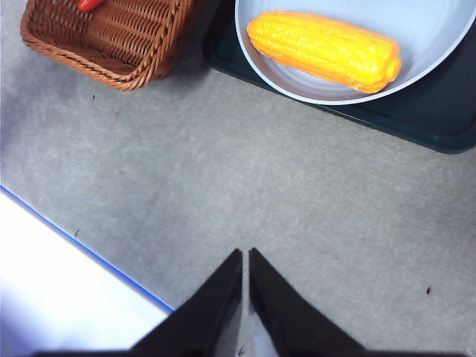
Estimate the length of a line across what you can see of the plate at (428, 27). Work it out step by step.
Real size ≈ 16.4 cm
Opposite edges: (243, 52), (451, 52)
Size in the image = 451 − 243 = 208 px
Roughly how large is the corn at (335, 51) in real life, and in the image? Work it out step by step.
Real size ≈ 13.2 cm
Opposite edges: (250, 22), (398, 72)
Size in the image = √((398 − 250)² + (72 − 22)²) = 156 px
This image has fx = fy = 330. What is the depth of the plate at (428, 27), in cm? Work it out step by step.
Distance = focal length × real size ÷ size in the image = 330 × 16.4 ÷ 208 = 26.0 cm
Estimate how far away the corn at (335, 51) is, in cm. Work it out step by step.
Distance = focal length × real size ÷ size in the image = 330 × 13.2 ÷ 156 = 27.9 cm
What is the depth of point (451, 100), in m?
0.265
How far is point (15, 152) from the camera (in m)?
0.429
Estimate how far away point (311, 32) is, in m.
0.267
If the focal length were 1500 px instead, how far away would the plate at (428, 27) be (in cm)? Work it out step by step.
Distance = focal length × real size ÷ size in the image = 1500 × 16.4 ÷ 208 = 118.3 cm
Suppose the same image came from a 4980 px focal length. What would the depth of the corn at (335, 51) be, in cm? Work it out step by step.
Distance = focal length × real size ÷ size in the image = 4980 × 13.2 ÷ 156 = 421.4 cm
